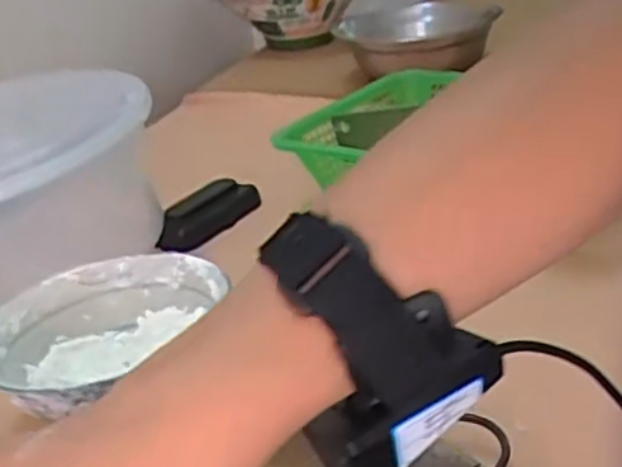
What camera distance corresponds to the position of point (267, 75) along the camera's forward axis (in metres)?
1.080

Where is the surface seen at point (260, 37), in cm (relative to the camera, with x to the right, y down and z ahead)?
(-6.3, -28.3, 125.8)

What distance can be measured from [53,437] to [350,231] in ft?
0.352

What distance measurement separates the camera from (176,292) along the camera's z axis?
564mm

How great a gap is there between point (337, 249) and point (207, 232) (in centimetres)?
49.8

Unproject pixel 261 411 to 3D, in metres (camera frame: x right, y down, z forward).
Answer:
(-0.013, 0.052, 0.234)

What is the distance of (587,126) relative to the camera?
0.775ft

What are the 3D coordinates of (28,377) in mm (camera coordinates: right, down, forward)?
(-166, 90, 521)

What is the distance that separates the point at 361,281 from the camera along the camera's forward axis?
0.774ft

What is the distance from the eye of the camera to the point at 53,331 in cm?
56.0

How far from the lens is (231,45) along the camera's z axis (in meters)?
1.299

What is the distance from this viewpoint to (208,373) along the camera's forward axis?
0.235 metres

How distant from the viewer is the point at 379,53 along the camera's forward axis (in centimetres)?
96.4

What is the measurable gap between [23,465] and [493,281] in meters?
0.150

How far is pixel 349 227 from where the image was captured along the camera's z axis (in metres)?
0.239
